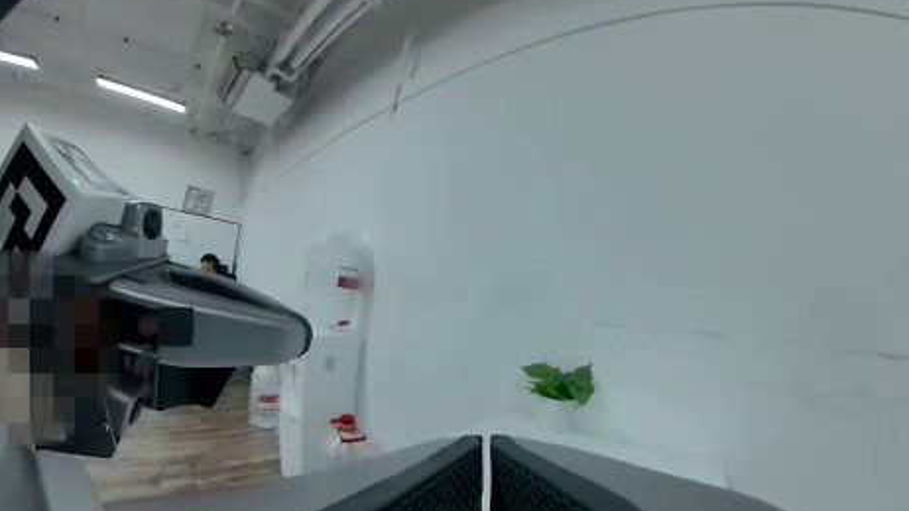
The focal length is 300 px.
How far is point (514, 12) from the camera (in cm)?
111.3
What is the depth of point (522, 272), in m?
0.92
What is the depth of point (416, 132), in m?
1.33
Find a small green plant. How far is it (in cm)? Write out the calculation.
Position in the image: (549, 382)
Opposite edges: (527, 383), (594, 386)
Apparent span = sqrt((594 - 527)**2 + (386 - 383)**2) = 67 px
True span ~ 17.3 cm
Depth = focal length * true span / apparent span = 300 * 17.3 / 67 = 77.5 cm
